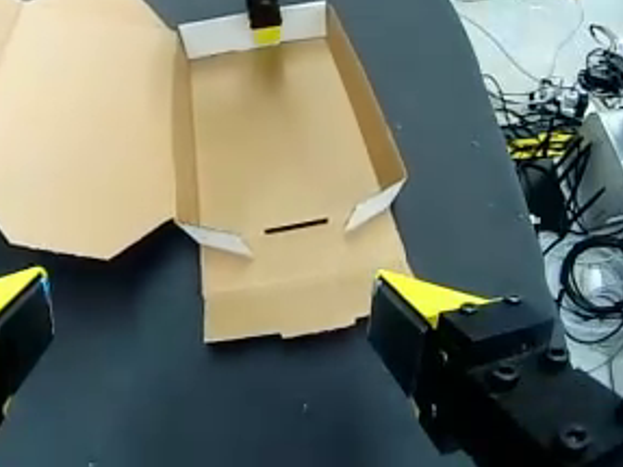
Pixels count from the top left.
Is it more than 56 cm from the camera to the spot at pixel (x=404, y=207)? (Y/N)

N

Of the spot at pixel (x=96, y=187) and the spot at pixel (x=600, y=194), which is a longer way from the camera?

the spot at pixel (x=600, y=194)

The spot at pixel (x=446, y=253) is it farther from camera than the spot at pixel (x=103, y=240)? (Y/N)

Y

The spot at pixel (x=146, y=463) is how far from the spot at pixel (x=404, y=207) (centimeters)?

Looks like 24.8 cm.

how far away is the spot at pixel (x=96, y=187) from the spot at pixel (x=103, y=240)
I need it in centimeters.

It's about 3.5 cm.

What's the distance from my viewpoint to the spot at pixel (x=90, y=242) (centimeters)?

It's roughly 24.1 cm from the lens.

